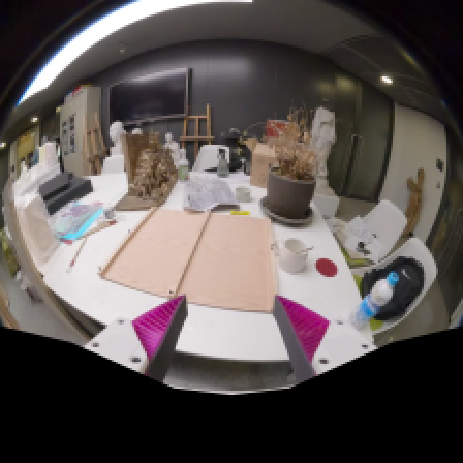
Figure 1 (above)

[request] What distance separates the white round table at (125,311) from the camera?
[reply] 394 millimeters
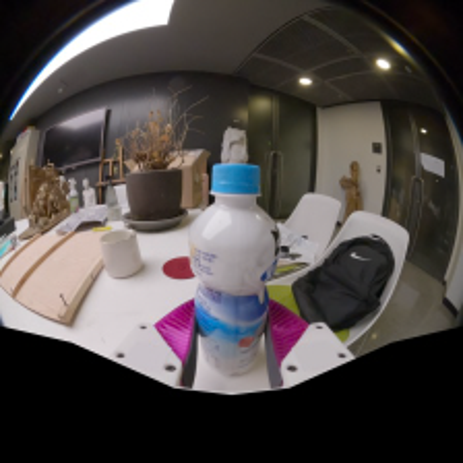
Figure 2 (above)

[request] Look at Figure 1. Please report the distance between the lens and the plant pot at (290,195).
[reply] 726 millimeters
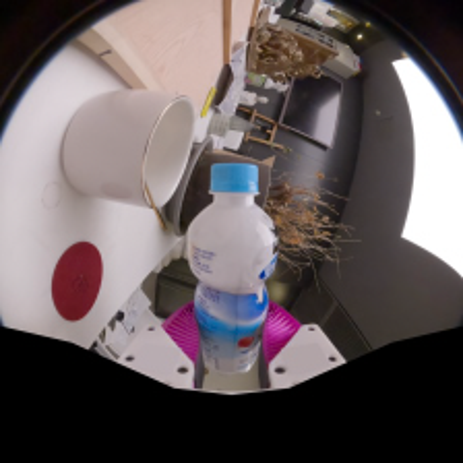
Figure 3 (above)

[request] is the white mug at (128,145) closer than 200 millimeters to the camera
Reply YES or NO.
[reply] YES
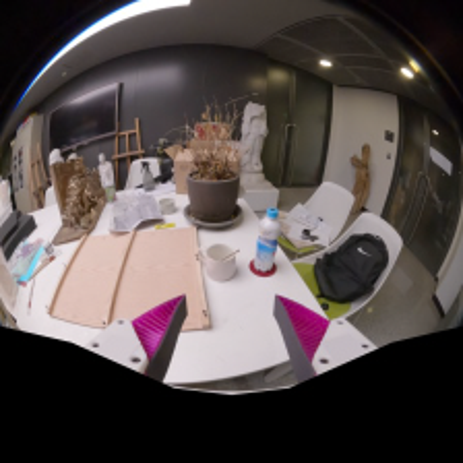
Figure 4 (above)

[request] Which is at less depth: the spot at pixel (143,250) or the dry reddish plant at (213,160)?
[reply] the spot at pixel (143,250)
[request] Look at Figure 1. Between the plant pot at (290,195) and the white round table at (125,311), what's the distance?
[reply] 733 millimeters
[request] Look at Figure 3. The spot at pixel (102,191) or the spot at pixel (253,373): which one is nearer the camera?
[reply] the spot at pixel (102,191)
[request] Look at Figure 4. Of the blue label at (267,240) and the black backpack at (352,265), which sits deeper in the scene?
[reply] the black backpack
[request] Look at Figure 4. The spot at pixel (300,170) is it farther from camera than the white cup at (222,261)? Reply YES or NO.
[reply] YES
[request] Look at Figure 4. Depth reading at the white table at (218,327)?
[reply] 398 millimeters
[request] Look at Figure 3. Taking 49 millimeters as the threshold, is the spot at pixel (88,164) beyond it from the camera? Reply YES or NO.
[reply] YES
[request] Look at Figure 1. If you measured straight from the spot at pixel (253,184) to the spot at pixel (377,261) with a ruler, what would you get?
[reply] 1057 millimeters
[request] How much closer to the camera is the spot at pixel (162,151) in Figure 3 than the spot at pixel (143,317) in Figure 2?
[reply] 83 millimeters
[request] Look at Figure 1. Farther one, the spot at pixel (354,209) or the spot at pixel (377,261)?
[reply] the spot at pixel (354,209)
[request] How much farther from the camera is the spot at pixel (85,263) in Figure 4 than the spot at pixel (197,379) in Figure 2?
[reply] 373 millimeters
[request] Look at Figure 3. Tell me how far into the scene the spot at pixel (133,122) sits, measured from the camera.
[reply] 73 millimeters
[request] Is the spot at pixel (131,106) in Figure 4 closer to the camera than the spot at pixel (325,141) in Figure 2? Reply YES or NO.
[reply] YES
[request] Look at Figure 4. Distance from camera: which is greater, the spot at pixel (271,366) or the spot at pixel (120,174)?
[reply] the spot at pixel (120,174)
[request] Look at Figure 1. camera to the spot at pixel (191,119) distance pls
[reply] 2327 millimeters
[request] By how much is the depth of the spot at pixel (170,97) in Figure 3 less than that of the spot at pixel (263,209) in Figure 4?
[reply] 2511 millimeters
